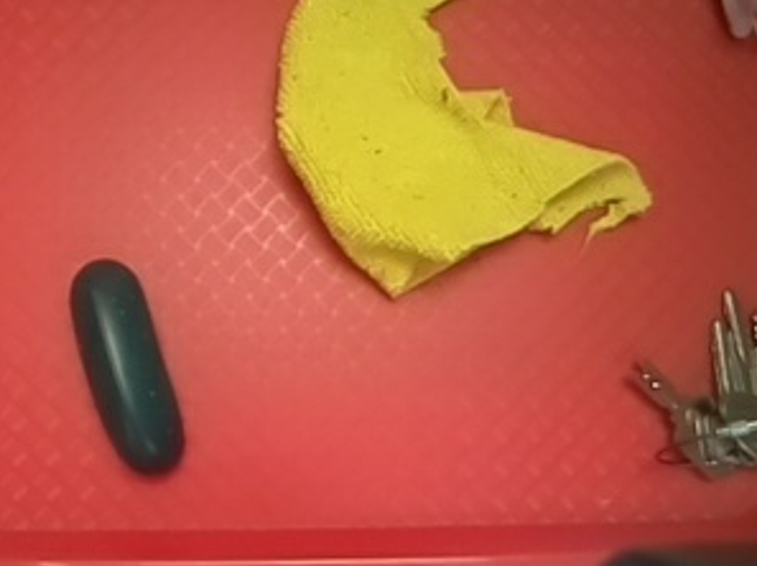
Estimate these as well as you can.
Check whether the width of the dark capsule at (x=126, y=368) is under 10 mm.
No.
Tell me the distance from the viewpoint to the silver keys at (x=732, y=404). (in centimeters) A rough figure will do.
28
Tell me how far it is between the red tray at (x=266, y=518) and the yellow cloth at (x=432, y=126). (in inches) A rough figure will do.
5
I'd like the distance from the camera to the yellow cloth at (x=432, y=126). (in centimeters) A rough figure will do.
27
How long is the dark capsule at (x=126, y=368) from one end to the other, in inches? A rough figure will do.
3
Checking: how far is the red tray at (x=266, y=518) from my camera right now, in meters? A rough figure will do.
0.28
